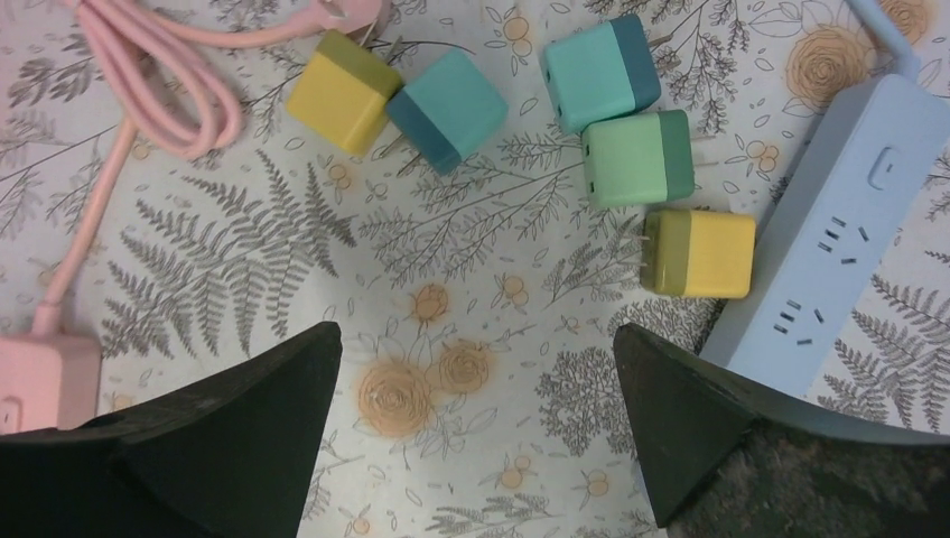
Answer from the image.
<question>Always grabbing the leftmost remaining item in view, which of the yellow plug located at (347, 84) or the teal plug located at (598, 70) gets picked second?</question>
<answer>the teal plug</answer>
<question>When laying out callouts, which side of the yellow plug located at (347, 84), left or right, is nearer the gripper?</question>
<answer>right</answer>
